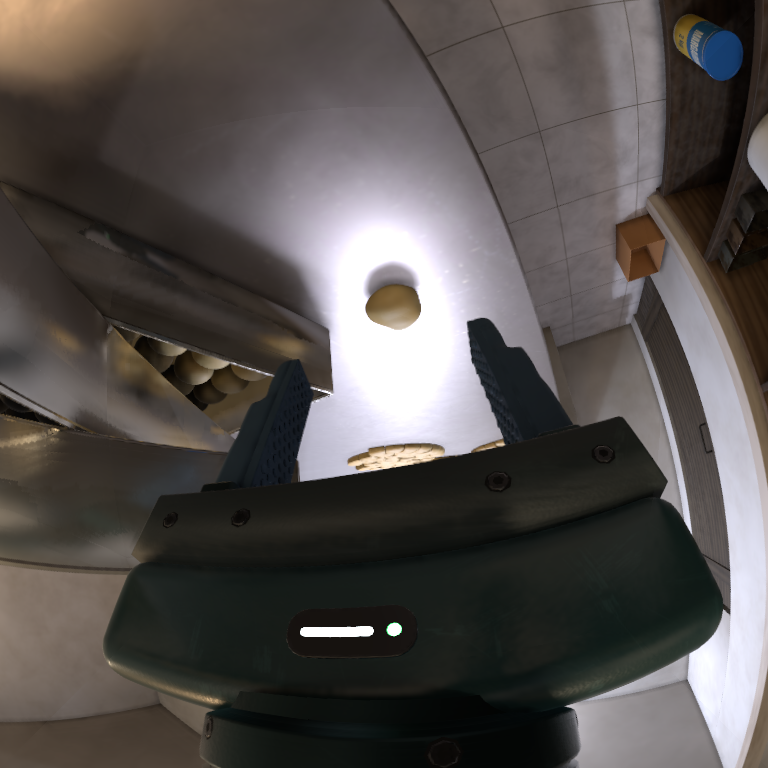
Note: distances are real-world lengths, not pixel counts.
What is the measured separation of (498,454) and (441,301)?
0.257 metres

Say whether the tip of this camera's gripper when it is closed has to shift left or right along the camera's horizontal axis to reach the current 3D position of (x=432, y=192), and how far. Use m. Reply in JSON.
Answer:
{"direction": "right", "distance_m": 0.028}

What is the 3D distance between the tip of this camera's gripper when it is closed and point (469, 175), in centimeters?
12.3

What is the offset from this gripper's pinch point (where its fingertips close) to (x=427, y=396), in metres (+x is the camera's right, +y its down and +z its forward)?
(0.067, 0.030, 0.398)

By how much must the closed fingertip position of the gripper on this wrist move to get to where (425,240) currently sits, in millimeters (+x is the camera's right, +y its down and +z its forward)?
(28, -88, 76)

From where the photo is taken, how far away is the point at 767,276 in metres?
0.727

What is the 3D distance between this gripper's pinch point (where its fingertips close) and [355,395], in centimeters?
35.7

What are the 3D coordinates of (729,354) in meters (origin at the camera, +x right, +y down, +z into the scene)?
(1.262, -0.108, 0.846)

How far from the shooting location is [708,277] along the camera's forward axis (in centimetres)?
91.3

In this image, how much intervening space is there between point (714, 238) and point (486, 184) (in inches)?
51.03

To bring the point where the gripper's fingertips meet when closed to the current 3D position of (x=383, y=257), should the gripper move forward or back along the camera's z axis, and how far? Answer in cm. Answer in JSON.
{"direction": "forward", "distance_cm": 8.8}

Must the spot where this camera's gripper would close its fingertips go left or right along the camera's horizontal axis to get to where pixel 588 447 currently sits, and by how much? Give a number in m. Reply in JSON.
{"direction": "right", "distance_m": 0.037}

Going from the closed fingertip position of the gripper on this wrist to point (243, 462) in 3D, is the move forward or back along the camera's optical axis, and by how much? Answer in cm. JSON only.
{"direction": "back", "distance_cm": 5.4}

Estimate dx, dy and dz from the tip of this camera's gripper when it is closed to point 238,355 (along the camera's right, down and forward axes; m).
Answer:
(-0.100, -0.009, 0.075)

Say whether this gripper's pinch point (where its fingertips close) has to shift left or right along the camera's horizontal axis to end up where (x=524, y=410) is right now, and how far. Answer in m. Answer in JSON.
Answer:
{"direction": "right", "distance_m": 0.036}

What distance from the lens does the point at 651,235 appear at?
117.7 cm

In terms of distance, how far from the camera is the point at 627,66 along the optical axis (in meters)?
0.575

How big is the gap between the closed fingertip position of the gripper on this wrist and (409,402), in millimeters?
419

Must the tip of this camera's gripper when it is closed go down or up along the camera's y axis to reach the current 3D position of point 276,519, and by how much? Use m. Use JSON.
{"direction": "down", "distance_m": 0.037}

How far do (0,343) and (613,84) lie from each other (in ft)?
4.563
